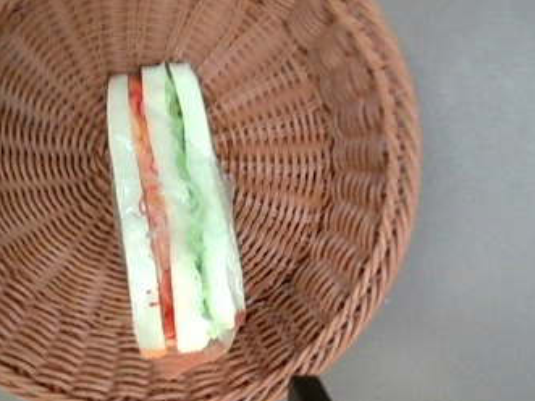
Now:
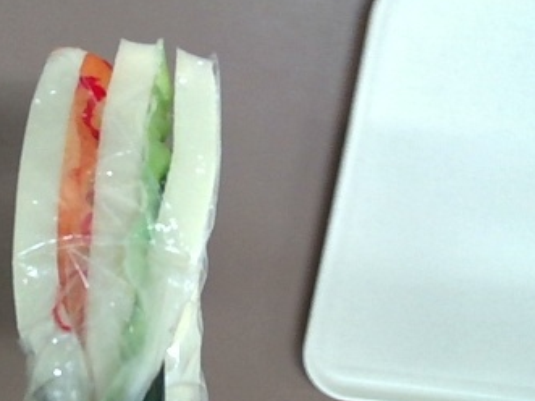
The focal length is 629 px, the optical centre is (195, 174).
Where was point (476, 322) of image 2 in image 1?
out of view
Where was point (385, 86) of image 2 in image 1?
out of view
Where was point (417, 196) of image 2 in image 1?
out of view
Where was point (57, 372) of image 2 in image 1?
moved
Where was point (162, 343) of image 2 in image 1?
moved
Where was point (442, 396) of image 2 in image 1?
out of view
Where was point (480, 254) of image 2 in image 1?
out of view
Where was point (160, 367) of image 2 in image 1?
moved
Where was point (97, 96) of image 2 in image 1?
moved
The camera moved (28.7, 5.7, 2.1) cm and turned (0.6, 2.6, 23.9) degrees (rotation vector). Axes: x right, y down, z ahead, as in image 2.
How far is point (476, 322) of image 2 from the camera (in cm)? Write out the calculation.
Same point in image 1: out of view, so can't triangulate
Depth ≈ 39.1 cm
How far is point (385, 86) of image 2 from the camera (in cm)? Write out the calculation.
Same point in image 1: out of view, so can't triangulate
Depth ≈ 35.9 cm
